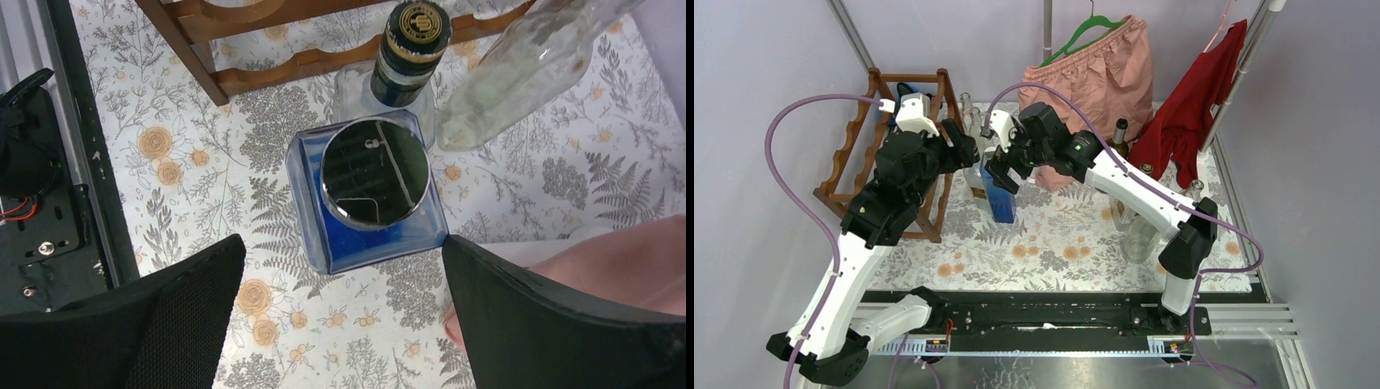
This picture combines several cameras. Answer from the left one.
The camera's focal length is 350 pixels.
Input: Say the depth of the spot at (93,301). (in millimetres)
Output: approx. 78 millimetres
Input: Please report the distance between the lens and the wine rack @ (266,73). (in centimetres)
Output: approx. 40.9 centimetres
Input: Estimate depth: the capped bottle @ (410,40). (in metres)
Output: approx. 0.145 metres
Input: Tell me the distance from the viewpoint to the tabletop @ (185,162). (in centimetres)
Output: approx. 41.2 centimetres
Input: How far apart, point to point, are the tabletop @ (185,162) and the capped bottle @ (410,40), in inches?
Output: approx. 13.5 inches
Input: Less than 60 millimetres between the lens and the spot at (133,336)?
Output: no
